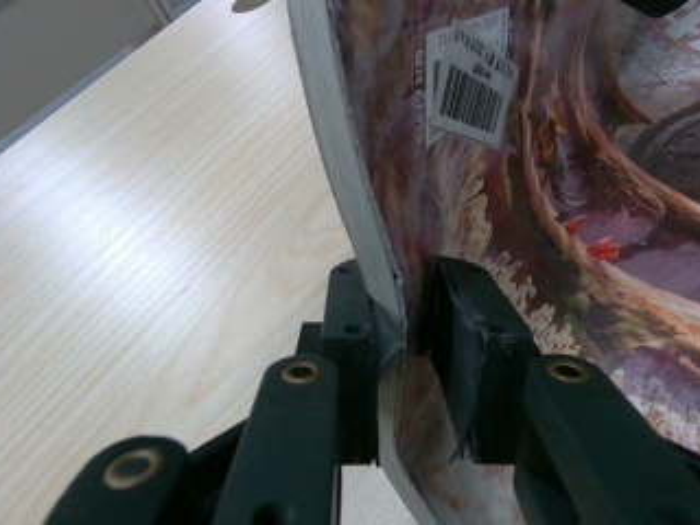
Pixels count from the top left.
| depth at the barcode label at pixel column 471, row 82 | 0.113 meters |
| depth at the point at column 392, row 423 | 0.085 meters |
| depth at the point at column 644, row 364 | 0.122 meters |
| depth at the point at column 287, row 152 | 0.263 meters |
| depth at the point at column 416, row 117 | 0.093 meters |
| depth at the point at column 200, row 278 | 0.226 meters |
